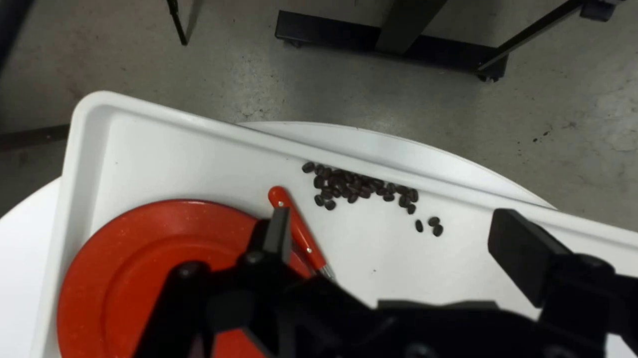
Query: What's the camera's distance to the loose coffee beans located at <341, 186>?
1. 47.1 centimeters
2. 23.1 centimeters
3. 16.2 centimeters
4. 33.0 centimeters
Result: 4
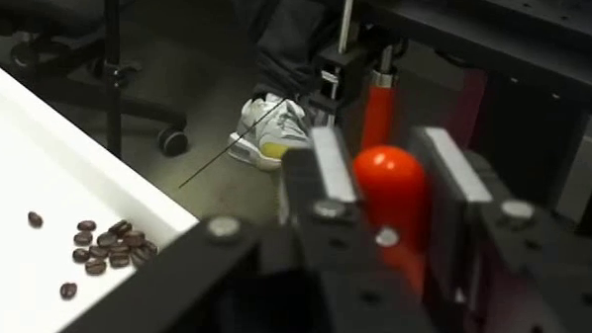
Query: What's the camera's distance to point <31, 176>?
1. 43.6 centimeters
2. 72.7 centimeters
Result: 1
